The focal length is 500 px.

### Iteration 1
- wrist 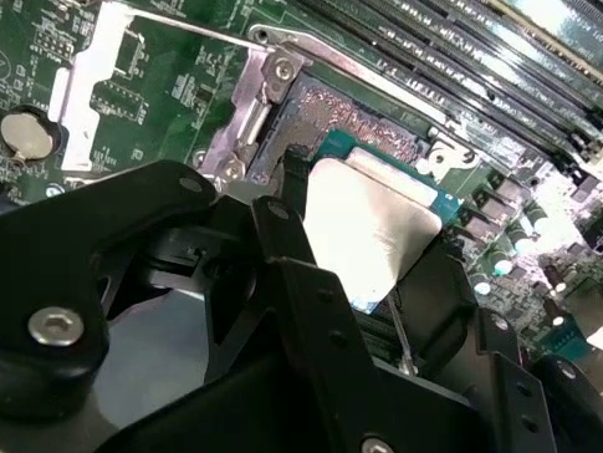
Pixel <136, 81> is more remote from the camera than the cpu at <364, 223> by 48 millimetres.
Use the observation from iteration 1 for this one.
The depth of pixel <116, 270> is 88 millimetres.
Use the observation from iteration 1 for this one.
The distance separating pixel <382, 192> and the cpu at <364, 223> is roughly 11 millimetres.

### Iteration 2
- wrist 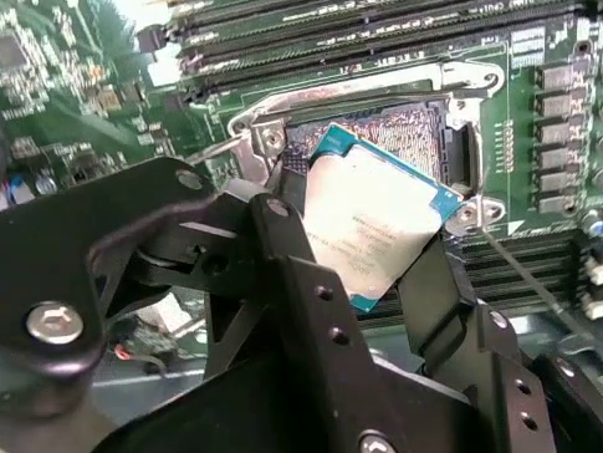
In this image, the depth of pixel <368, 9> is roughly 165 millimetres.

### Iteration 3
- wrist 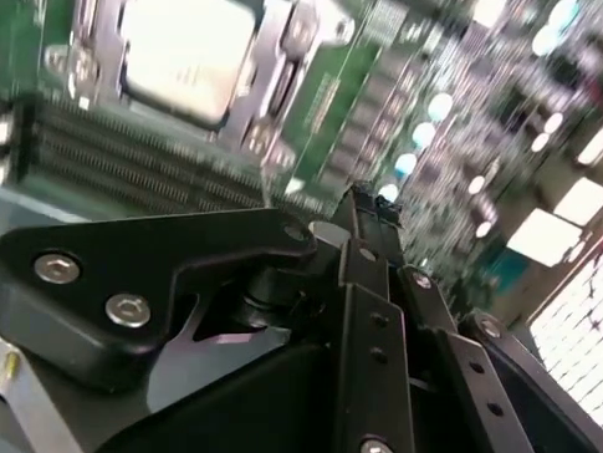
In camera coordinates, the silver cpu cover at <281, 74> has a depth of 185 millimetres.
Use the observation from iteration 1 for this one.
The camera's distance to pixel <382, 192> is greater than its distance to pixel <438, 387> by 50 millimetres.
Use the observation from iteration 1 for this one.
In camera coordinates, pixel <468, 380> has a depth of 98 millimetres.
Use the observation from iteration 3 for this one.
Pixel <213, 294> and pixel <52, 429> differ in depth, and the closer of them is pixel <52, 429>.
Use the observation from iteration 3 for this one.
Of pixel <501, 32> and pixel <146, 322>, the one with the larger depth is pixel <501, 32>.
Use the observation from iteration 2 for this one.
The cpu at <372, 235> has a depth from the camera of 149 millimetres.
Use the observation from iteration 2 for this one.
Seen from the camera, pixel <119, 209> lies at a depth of 88 millimetres.
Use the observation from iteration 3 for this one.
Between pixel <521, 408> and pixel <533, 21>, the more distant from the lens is pixel <533, 21>.
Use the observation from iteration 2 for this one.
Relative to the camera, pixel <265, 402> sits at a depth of 69 millimetres.
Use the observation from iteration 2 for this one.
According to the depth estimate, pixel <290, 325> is 78 millimetres from the camera.
